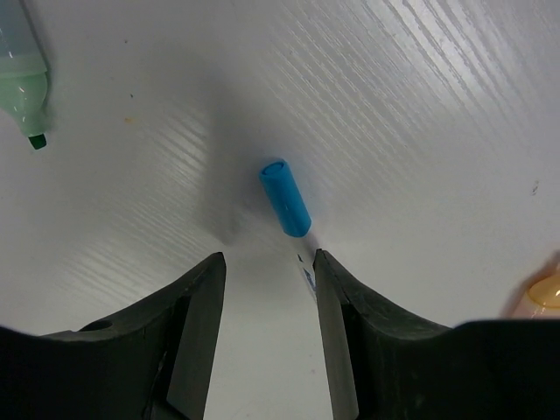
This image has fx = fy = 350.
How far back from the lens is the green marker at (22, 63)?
Approximately 10.6 centimetres
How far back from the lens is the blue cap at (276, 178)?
Approximately 13.1 centimetres
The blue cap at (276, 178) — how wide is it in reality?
Approximately 1.2 centimetres
